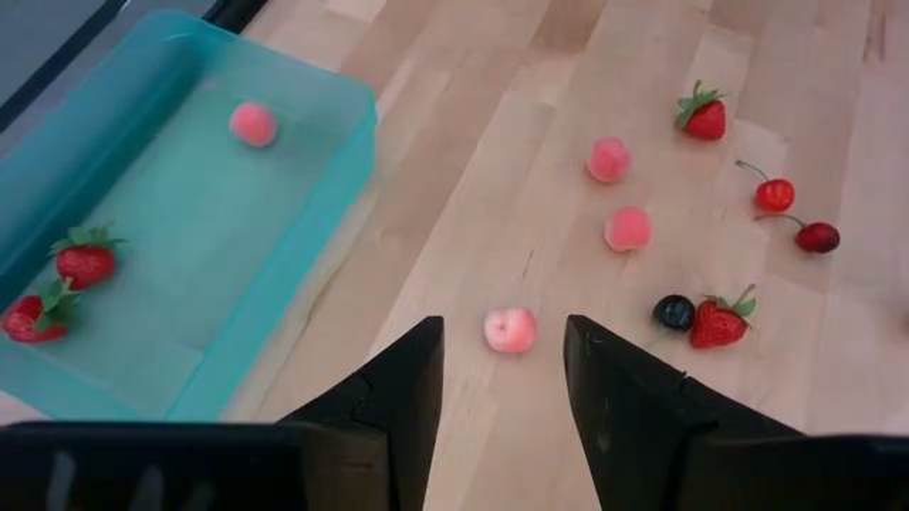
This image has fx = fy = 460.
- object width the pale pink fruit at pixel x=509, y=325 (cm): 3.3
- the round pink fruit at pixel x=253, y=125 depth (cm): 34.8
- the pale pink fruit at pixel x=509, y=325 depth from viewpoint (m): 0.294
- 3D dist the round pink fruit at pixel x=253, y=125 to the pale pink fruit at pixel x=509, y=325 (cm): 24.4
